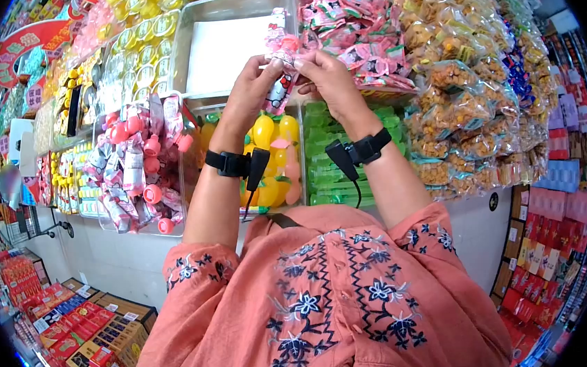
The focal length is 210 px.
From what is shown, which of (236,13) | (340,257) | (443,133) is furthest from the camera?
(236,13)

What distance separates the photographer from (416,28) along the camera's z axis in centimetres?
32.8

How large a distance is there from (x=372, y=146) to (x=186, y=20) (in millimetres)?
646

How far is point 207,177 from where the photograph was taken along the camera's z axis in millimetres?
302

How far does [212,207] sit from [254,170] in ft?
0.30

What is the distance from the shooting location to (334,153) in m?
0.34

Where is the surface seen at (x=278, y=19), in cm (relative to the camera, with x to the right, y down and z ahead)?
(-3.5, -42.4, 43.0)

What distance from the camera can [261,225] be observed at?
0.45 m

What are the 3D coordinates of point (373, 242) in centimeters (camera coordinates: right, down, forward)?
(10.7, 8.0, 26.3)

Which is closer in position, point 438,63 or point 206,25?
point 438,63

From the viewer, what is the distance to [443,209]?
0.903 feet

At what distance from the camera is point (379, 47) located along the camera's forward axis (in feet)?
1.30

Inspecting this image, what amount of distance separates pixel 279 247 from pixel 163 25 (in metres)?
0.59

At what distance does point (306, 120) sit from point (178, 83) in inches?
14.94

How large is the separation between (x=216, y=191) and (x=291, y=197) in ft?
0.92

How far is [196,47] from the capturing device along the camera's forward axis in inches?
18.04

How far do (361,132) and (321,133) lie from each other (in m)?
0.24

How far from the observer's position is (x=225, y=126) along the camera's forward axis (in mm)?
296

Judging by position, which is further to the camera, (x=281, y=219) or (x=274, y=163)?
(x=274, y=163)

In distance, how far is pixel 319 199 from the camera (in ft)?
1.75

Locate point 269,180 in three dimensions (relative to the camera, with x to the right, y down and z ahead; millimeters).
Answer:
(-59, -7, 531)

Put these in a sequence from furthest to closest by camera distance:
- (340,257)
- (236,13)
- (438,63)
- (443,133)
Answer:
(236,13) → (443,133) → (438,63) → (340,257)
